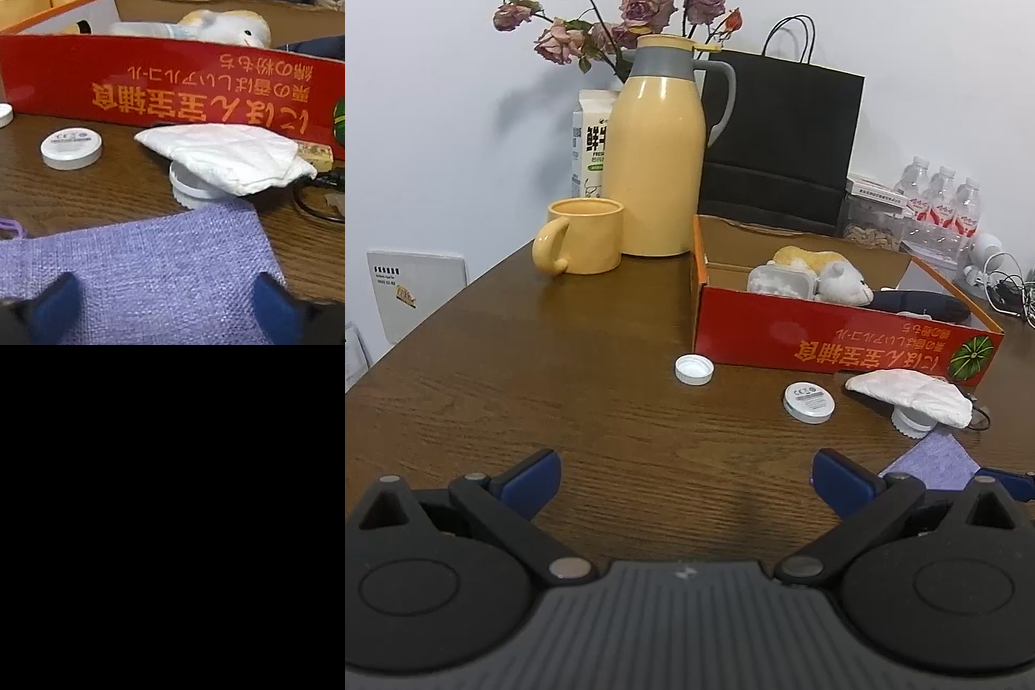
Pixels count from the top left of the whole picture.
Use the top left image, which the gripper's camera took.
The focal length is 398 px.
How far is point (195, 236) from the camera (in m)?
0.182
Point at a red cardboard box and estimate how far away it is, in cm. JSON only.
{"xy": [220, 94], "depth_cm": 25.0}
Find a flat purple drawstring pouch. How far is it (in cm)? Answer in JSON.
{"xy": [123, 264], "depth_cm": 16.9}
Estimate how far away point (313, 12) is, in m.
0.389
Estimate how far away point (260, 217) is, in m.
0.207
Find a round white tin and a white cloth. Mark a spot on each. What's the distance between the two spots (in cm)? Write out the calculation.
Round white tin: at (70, 149), depth ≈ 24.5 cm
White cloth: at (229, 151), depth ≈ 20.1 cm
Gap in the image plane ≈ 9.3 cm
Depth gap = 24.5 - 20.1 = 4.4 cm
Distance = sqrt(gap in the image plane^2 + depth gap^2) = sqrt(9.3^2 + 4.4^2) = 10.3 cm
